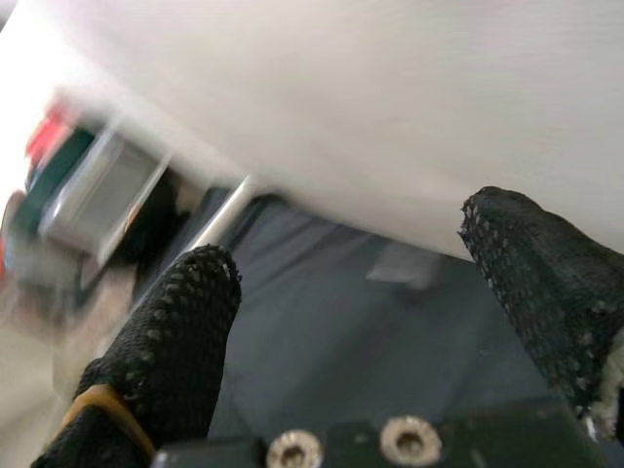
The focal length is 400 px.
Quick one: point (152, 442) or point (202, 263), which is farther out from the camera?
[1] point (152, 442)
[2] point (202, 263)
2

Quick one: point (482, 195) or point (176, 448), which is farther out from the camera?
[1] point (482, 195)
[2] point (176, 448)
1

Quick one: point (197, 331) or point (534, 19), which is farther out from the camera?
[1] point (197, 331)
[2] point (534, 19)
2

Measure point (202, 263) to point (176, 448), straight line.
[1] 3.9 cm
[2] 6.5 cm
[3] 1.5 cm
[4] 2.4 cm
1

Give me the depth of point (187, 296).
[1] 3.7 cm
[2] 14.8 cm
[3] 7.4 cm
3

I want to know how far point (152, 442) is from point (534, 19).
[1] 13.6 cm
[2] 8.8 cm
1

